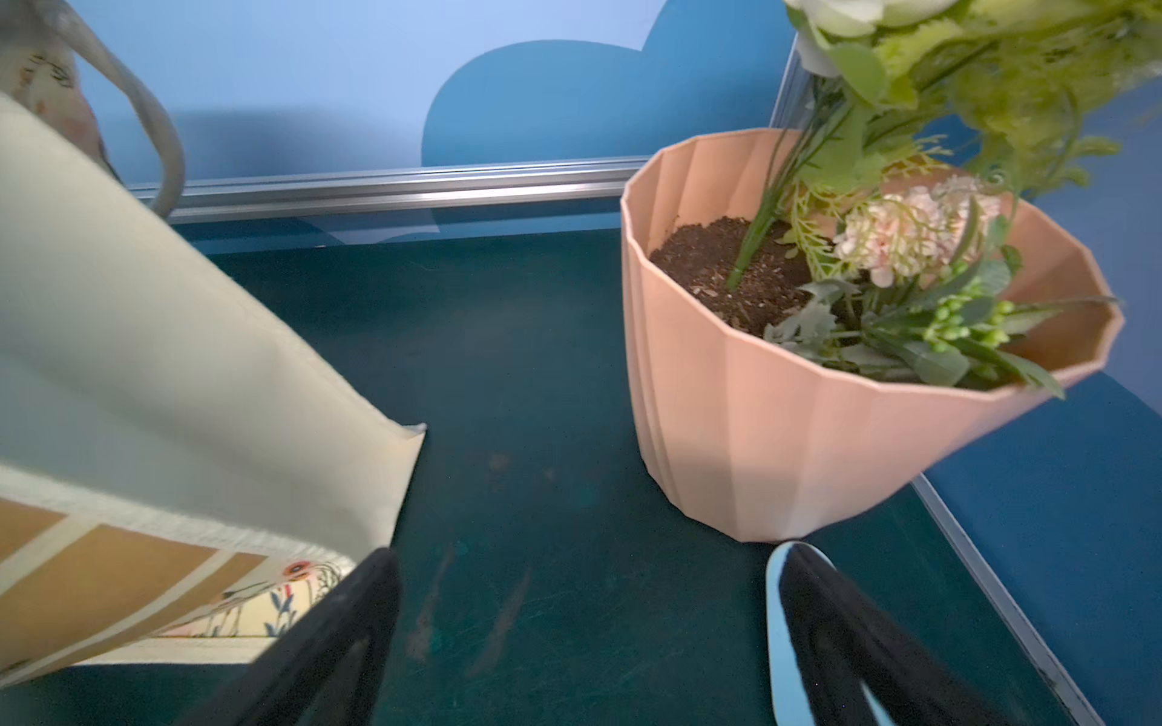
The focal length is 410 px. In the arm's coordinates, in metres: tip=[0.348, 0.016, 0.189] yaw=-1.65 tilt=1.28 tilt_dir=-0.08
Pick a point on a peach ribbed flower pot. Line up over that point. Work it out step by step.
Peach ribbed flower pot: at (776, 442)
Where the gripper would land: (577, 712)
Error right in the image ≈ 0.082 m
Error up in the image ≈ 0.066 m
Image right, in the arm's axes = (cos(yaw), sin(yaw)) = (cos(-1.65), sin(-1.65)) = (-0.079, -0.997)
Image up, in the arm's axes = (-sin(yaw), cos(yaw)) = (0.997, -0.079)
Move = error right × image right + error up × image up = 0.082 × (-0.079, -0.997) + 0.066 × (0.997, -0.079) = (0.059, -0.087) m
Goal = tip + move = (0.348, 0.016) + (0.059, -0.087) = (0.407, -0.071) m
Distance to move = √(0.059² + (-0.087)²) = 0.105 m
Lined up before the move (within 0.02 m)? 0.105 ≥ 0.02, so no
